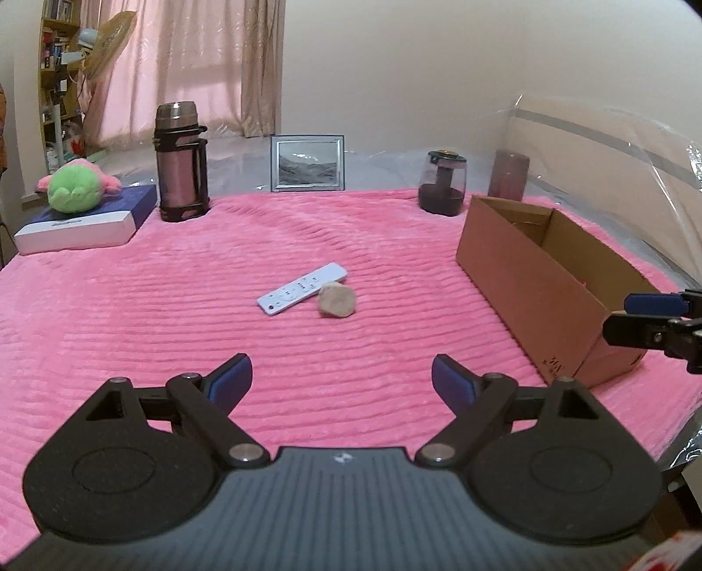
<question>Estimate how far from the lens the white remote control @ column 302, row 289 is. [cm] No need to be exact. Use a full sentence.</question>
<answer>The distance from the camera to the white remote control @ column 302, row 289 comes out to 49 centimeters.</answer>
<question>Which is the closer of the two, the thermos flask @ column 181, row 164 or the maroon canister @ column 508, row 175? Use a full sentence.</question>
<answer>Between the thermos flask @ column 181, row 164 and the maroon canister @ column 508, row 175, the one closer to the camera is the thermos flask.</answer>
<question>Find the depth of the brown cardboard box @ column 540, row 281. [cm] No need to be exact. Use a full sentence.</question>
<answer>Relative to the camera, the brown cardboard box @ column 540, row 281 sits at a depth of 36 centimeters.</answer>
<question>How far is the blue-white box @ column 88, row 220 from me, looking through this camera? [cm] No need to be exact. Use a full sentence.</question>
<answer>The blue-white box @ column 88, row 220 is at a depth of 58 centimeters.</answer>
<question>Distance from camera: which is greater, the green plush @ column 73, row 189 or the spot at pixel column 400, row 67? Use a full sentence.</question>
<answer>Of the green plush @ column 73, row 189 and the spot at pixel column 400, row 67, the camera is farther from the spot at pixel column 400, row 67.</answer>
